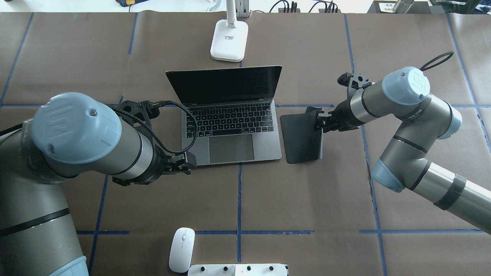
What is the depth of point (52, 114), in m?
0.281
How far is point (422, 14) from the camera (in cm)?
104.7
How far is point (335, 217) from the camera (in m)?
0.772
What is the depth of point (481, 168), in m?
0.832
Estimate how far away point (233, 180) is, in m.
0.807
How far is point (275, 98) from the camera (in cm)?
90.3
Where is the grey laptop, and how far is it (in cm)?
(238, 106), 88.9 cm
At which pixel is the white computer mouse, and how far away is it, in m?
(183, 243), 0.718 m
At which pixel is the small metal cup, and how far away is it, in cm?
(402, 6), 107.7 cm
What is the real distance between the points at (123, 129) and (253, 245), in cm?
54.0
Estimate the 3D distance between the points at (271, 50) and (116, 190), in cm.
69.8
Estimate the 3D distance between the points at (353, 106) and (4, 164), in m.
0.626
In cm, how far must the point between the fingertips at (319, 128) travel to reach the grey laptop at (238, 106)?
26.9
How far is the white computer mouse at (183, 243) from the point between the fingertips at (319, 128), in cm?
51.2
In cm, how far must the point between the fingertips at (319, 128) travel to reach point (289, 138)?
9.8
